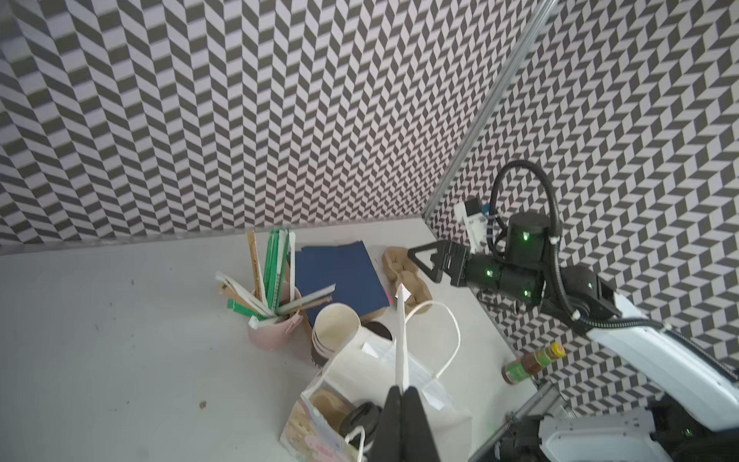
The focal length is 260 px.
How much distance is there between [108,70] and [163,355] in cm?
44.7

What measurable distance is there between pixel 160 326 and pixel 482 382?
0.765m

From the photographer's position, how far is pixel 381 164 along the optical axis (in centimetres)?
82.7

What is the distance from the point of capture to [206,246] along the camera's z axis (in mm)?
643

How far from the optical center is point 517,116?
2.642ft

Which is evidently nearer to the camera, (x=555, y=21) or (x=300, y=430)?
(x=300, y=430)

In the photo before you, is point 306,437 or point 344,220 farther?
point 344,220

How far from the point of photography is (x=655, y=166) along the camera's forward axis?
579 mm

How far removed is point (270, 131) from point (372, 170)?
32.6 cm

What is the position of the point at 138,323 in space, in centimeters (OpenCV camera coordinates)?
(-48.1, 13.4, 49.4)

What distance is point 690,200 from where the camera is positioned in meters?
0.546

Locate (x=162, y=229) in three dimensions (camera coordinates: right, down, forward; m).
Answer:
(-0.540, -0.041, 0.611)

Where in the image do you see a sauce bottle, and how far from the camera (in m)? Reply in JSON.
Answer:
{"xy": [531, 361], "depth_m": 0.707}

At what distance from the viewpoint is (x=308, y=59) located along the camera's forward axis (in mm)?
521

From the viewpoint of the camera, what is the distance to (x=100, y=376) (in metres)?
0.431

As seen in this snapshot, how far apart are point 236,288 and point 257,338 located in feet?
0.506

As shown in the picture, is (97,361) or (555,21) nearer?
(97,361)

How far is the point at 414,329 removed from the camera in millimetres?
739
